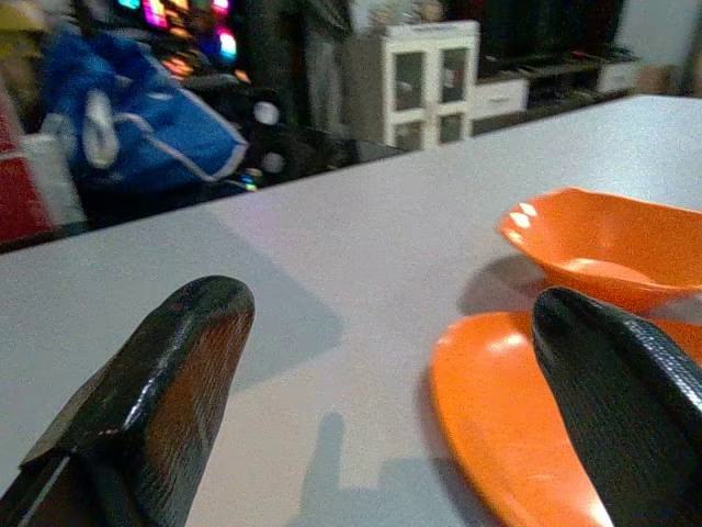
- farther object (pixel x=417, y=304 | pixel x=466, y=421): Pixel x=417, y=304
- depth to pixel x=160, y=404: 6.1cm
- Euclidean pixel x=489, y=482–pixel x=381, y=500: 5.4cm
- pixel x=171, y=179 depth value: 70.9cm
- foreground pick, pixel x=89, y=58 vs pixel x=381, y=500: Pixel x=381, y=500
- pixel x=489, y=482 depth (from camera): 21.5cm
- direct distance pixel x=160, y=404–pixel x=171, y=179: 71.6cm
